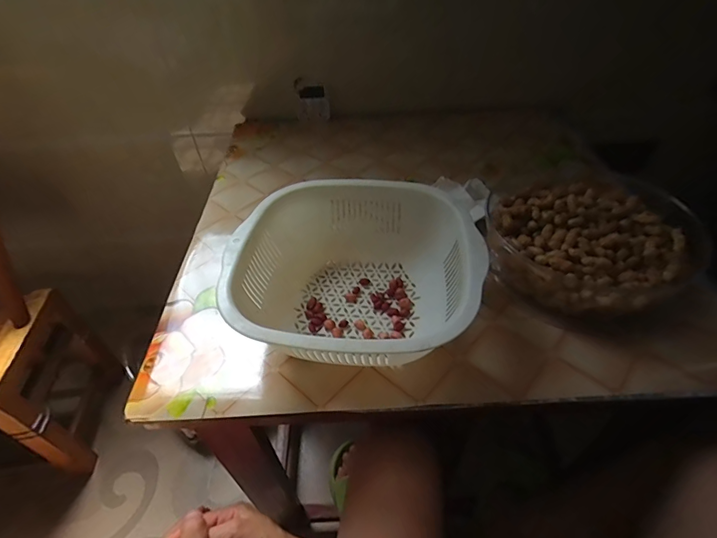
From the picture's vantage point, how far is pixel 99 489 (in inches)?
36.50

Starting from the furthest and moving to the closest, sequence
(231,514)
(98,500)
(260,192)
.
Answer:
(98,500)
(260,192)
(231,514)

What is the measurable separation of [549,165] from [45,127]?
121.2cm

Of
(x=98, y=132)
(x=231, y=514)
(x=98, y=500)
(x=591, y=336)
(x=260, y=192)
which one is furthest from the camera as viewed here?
(x=98, y=132)

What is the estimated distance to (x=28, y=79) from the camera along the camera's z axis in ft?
3.045

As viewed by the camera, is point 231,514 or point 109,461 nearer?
point 231,514

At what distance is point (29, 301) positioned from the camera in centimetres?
85.9

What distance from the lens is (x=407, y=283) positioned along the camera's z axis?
1.695ft

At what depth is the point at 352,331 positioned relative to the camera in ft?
1.542

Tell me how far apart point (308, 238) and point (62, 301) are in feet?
2.487

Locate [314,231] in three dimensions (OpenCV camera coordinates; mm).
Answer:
(-60, -51, 532)

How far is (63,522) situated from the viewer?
2.878ft

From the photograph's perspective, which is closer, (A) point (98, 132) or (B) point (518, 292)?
(B) point (518, 292)

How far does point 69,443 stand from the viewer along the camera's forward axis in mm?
901

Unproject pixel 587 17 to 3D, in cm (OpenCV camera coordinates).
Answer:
(37.1, -40.7, 63.6)

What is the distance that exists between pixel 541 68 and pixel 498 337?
0.682 m

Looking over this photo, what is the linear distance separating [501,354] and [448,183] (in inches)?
11.16

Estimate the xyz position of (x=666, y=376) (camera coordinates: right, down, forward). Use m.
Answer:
(0.329, 0.115, 0.420)

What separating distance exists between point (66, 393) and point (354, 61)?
1.158 metres

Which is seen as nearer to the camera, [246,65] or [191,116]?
[246,65]

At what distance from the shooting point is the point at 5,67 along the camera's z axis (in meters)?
0.897

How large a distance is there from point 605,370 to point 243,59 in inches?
36.95

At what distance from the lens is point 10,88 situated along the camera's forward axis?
0.927 meters
